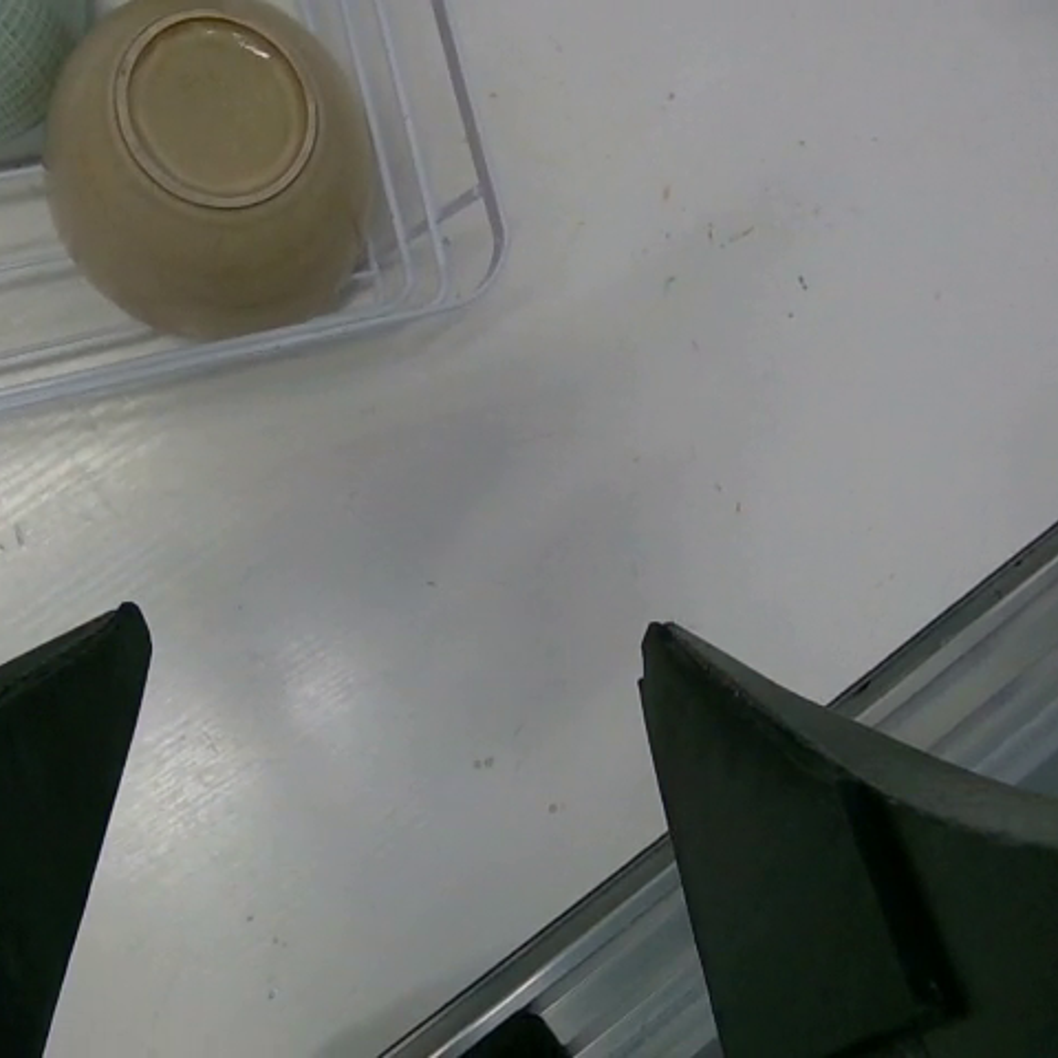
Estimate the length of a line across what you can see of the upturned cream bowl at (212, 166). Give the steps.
Actual size ≈ 10.0 cm
Opposite edges: (49, 168), (373, 168)
Apparent size = 373 − 49 = 324 px
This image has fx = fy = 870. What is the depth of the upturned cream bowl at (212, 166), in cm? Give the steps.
Depth = focal length × actual size ÷ apparent size = 870 × 10.0 ÷ 324 = 26.9 cm
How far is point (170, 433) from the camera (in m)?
0.339
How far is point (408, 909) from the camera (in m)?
0.379
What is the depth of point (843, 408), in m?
0.408
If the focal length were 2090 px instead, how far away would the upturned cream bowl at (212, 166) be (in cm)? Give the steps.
Depth = focal length × actual size ÷ apparent size = 2090 × 10.0 ÷ 324 = 64.5 cm
